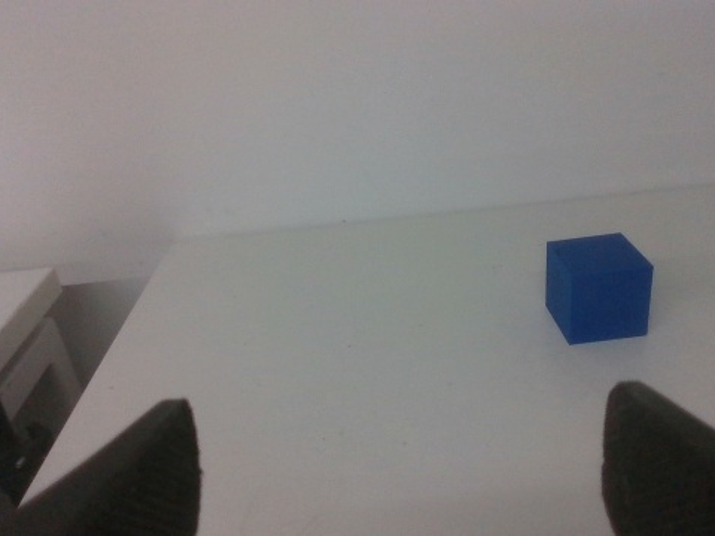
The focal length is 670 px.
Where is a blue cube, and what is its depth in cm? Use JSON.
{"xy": [598, 267], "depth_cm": 42.3}
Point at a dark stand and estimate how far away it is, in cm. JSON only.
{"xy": [15, 454], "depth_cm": 44.8}
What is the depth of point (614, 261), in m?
0.43
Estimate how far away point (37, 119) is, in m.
0.60
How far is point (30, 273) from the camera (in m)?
0.62
